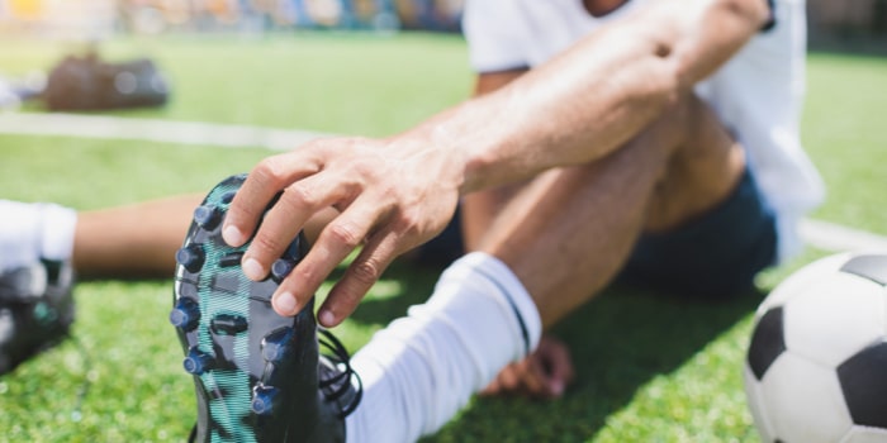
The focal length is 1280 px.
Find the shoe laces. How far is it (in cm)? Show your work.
Position in the image: (341, 376)
Opposite edges: (326, 329), (350, 413)
Apparent size = √((350 - 326)² + (413 - 329)²) = 87 px
Real size ≈ 8.4 cm
Distance = focal length · real size / apparent size = 1280 · 8.4 / 87 = 123.6 cm
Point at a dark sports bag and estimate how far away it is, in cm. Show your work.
Position in the image: (104, 85)
Opposite edges: (46, 85), (166, 84)
Apparent size = √((166 - 46)² + (85 - 84)²) = 120 px
Real size ≈ 39.8 cm
Distance = focal length · real size / apparent size = 1280 · 39.8 / 120 = 424.5 cm
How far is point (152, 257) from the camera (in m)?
1.875
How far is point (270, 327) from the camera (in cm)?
112.8
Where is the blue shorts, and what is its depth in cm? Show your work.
Position in the image: (710, 248)
Opposite edges: (618, 280), (776, 220)
Apparent size = √((776 - 618)² + (280 - 220)²) = 169 px
Real size ≈ 23.4 cm
Distance = focal length · real size / apparent size = 1280 · 23.4 / 169 = 177.2 cm
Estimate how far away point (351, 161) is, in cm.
111.8
